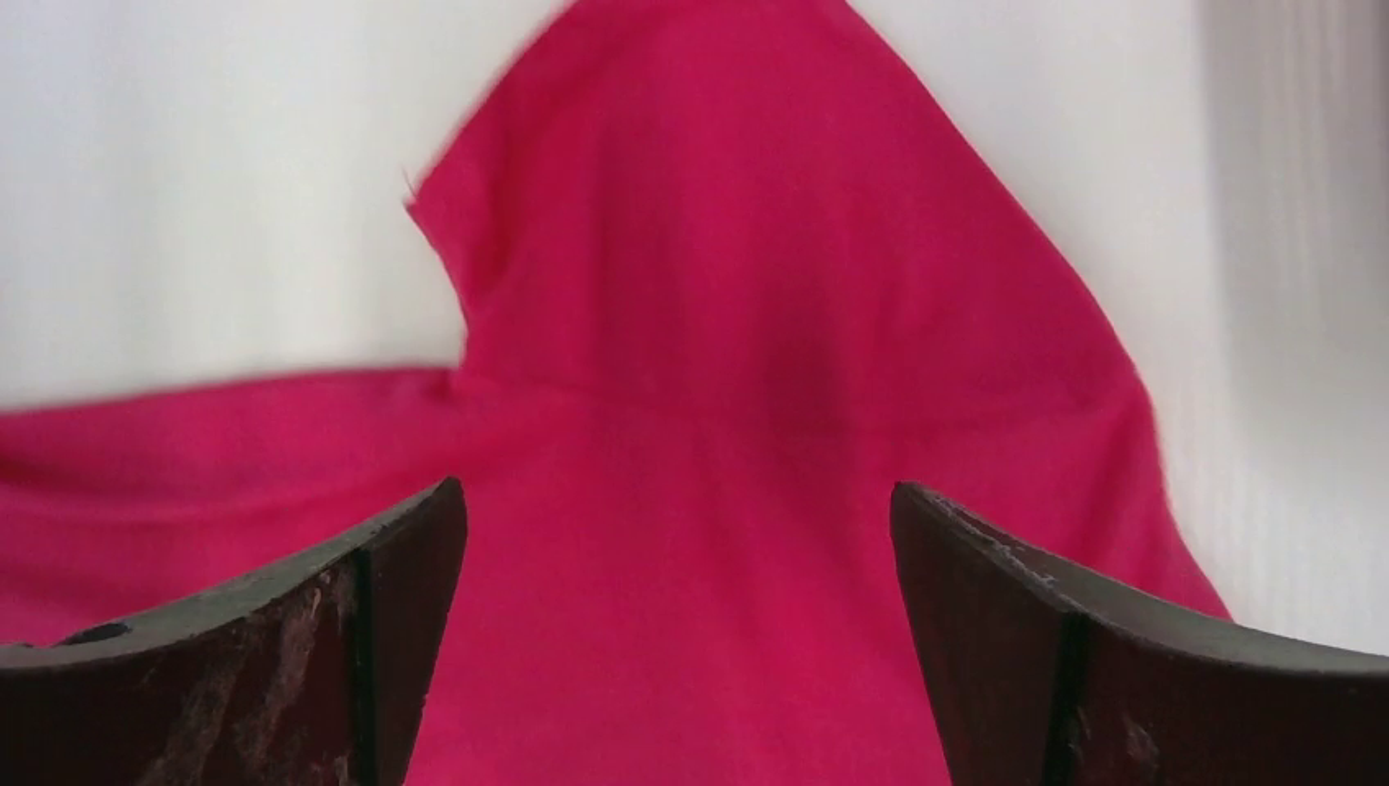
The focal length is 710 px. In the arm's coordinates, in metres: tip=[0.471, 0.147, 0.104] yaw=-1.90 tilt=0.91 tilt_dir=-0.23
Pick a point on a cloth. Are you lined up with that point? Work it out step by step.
Cloth: pixel (788, 323)
Where the gripper would land if it went straight down: (713, 470)
Offset right in the picture ≈ 0.024 m
Offset up in the picture ≈ 0.047 m
Picture right, in the arm's axes = (cos(yaw), sin(yaw)) = (cos(-1.90), sin(-1.90)) = (-0.323, -0.946)
Picture up, in the arm's axes = (-sin(yaw), cos(yaw)) = (0.946, -0.323)
Move = offset right × picture right + offset up × picture up = 0.024 × (-0.323, -0.946) + 0.047 × (0.946, -0.323) = (0.037, -0.038) m
New position = tip + move = (0.471, 0.147) + (0.037, -0.038) = (0.508, 0.109) m
Length of the move = √(0.037² + (-0.038)²) = 0.053 m
Lined up (within 0.02 m)? 0.053 ≥ 0.02, so no
